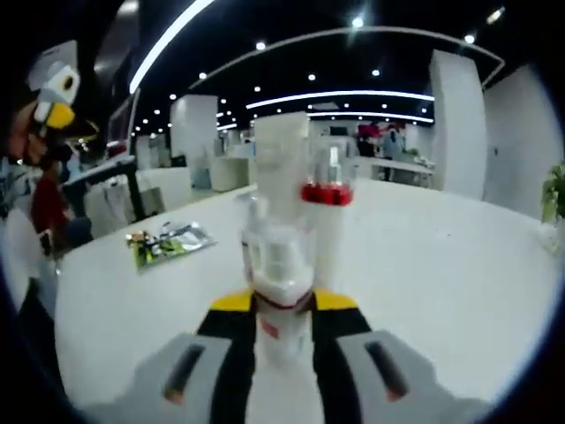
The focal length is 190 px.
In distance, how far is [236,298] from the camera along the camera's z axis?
9.1cm

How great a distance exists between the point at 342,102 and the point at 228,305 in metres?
6.221

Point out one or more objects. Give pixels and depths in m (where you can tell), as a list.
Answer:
- white tube [282,261]: 0.083 m
- red-collared bottle [327,221]: 0.127 m
- clear cap [281,287]

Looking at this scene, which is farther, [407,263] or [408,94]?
[408,94]

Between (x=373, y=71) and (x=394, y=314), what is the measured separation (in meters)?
4.305

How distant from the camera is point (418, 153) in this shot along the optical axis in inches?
142.23

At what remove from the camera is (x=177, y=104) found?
3.506 meters

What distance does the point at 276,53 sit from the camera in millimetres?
2545

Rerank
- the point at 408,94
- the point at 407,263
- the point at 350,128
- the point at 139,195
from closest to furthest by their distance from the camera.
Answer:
the point at 407,263 < the point at 139,195 < the point at 408,94 < the point at 350,128

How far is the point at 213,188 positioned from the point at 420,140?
5.974 m

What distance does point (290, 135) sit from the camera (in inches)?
5.52

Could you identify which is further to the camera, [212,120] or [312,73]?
[212,120]

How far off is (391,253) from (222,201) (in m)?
0.485

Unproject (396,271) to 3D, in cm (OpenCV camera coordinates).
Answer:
(16.0, 8.7, 21.5)

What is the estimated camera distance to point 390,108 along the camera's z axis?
4.461 metres

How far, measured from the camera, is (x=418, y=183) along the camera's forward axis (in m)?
2.565

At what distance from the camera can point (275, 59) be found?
109.00 inches

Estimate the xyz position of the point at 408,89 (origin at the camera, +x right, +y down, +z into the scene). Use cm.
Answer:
(306.4, -294.9, 302.5)
